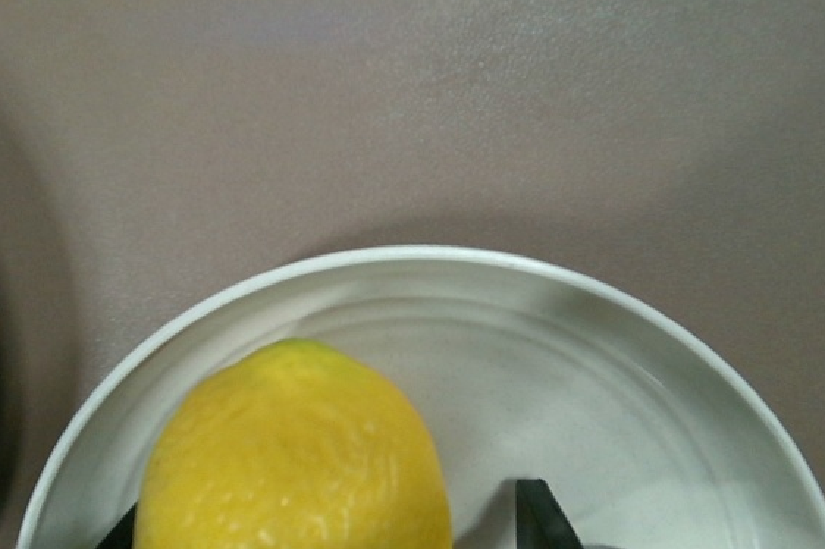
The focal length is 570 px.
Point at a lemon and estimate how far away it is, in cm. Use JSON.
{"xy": [294, 495], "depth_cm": 9.5}
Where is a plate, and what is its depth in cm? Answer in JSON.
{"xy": [620, 398], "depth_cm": 13.3}
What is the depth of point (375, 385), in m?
0.114
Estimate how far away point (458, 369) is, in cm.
13.4
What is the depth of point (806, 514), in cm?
12.4
